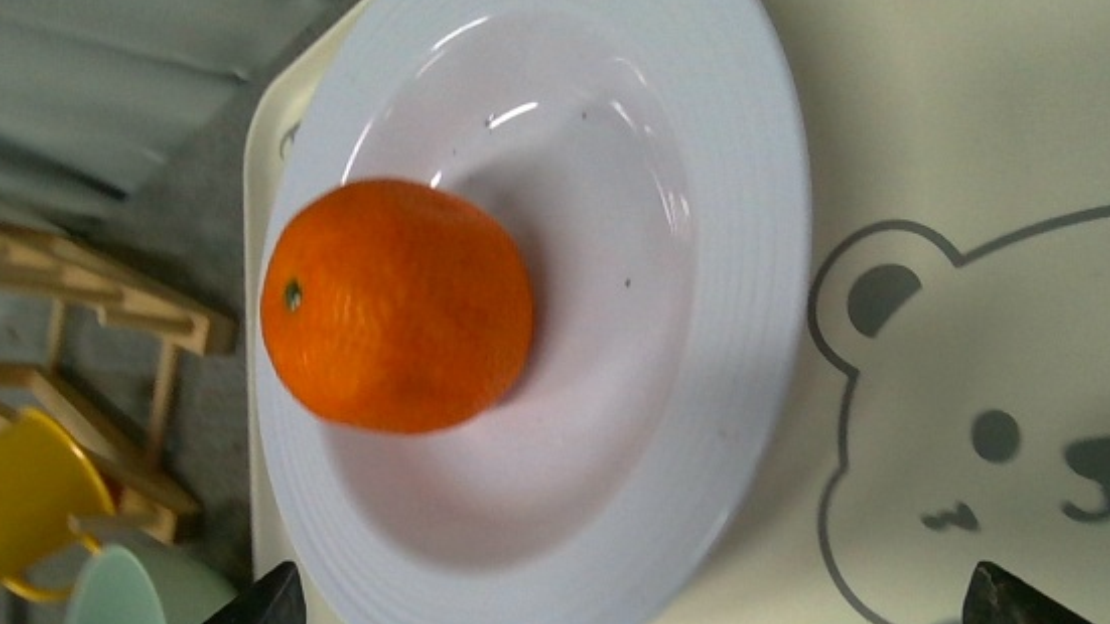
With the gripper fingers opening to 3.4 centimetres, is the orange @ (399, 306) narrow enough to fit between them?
no
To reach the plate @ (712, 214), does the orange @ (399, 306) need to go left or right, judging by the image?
right
